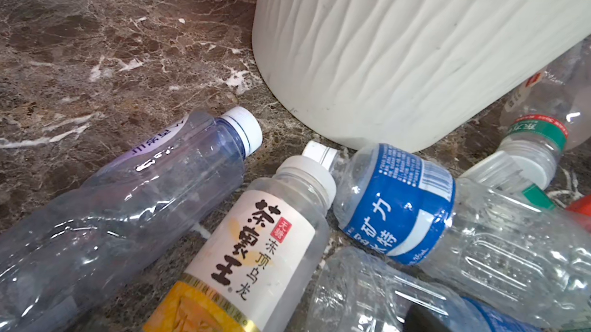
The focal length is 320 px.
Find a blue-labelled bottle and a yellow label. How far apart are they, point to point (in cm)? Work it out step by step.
Blue-labelled bottle: at (57, 265), depth ≈ 14.4 cm
Yellow label: at (190, 326), depth ≈ 13.3 cm
Gap in the image plane ≈ 6.5 cm
Depth gap = 14.4 - 13.3 = 1.1 cm
Distance = √(gap in the image plane² + depth gap²) = √(6.5² + 1.1²) = 6.6 cm
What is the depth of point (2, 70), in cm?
24.3
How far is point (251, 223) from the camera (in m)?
0.16
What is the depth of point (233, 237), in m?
0.16
